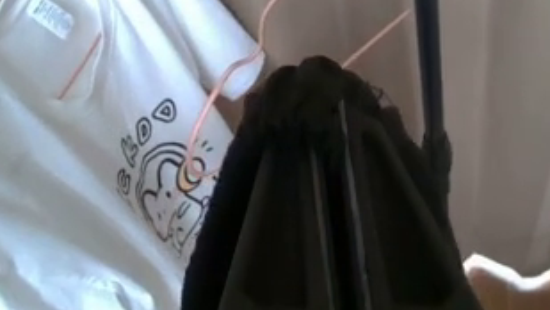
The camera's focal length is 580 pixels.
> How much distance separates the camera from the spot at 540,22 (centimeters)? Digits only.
80
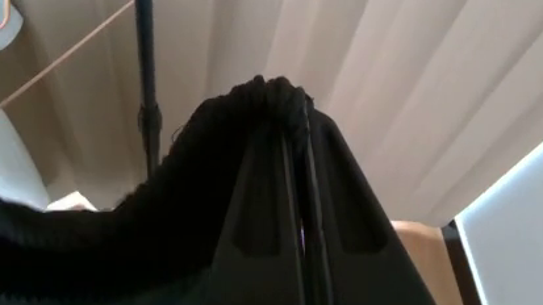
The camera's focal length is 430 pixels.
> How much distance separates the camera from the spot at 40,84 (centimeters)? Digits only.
87
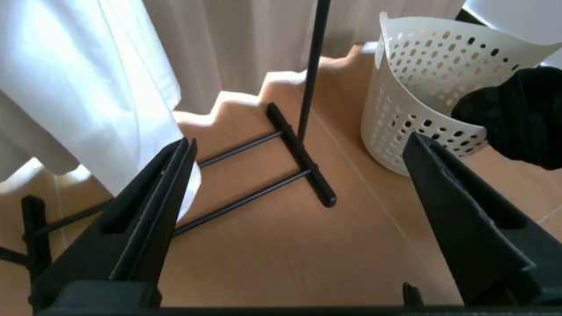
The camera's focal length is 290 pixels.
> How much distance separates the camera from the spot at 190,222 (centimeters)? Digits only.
79
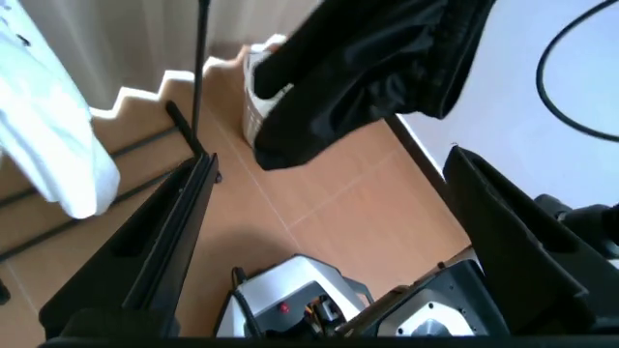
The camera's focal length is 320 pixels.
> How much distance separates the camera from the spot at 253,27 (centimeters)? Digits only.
140
